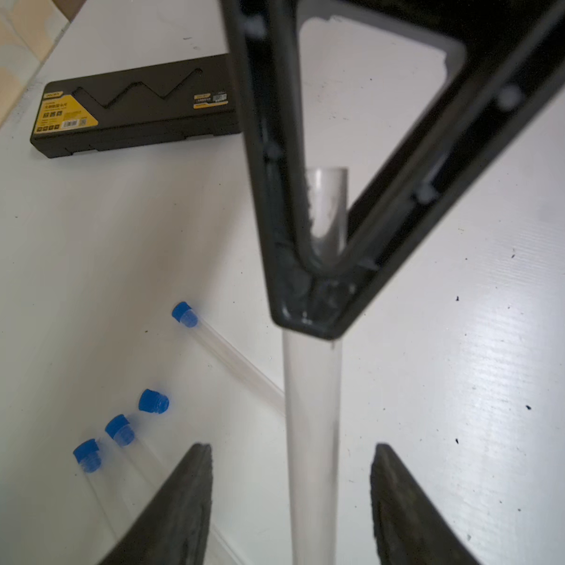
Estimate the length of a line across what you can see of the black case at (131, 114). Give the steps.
Physical size: about 8.9 cm
Edge pixels: (125, 70), (136, 145)
Size in pixels = sqrt((136 - 125)^2 + (145 - 70)^2) = 76 px
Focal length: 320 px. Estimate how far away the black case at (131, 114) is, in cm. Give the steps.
Depth = focal length * physical size / size in pixels = 320 * 8.9 / 76 = 37.5 cm
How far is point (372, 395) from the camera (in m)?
0.248
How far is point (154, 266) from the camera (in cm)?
31.1
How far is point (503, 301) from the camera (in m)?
0.259
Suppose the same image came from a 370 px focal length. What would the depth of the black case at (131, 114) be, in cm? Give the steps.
Depth = focal length * physical size / size in pixels = 370 * 8.9 / 76 = 43.3 cm
